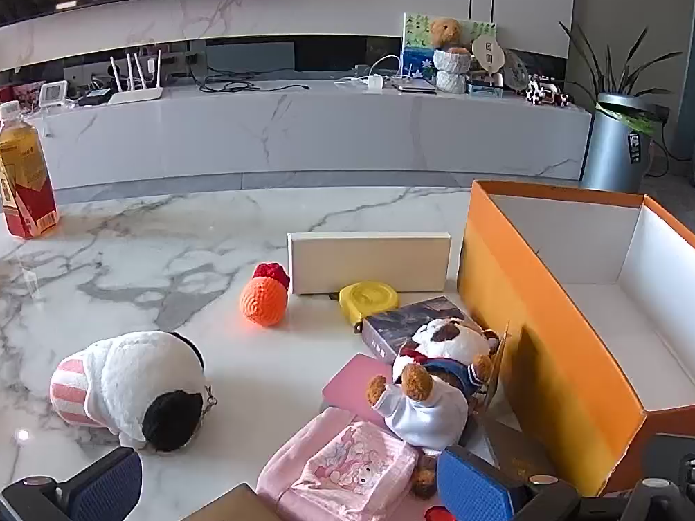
Does the yellow tape measure fail to be nearer the lens than the pink pouch?
Yes

Turned a quarter turn counterclockwise, would the pink pouch sit above the drink bottle at pixel (23,180) in the picture?
Yes

Along the camera's left-right direction, which way would the black-and-white plush have to move to get closer to the pink pouch: left or right?
Right

If this photo were flipped horizontally, left to right, would the drink bottle at pixel (23,180) be on the right or left side of the black-and-white plush?
Right

Adding atmospheric haze in post, where far objects fade toward gray, which of the yellow tape measure or the black-and-white plush would fade more toward gray?
The yellow tape measure

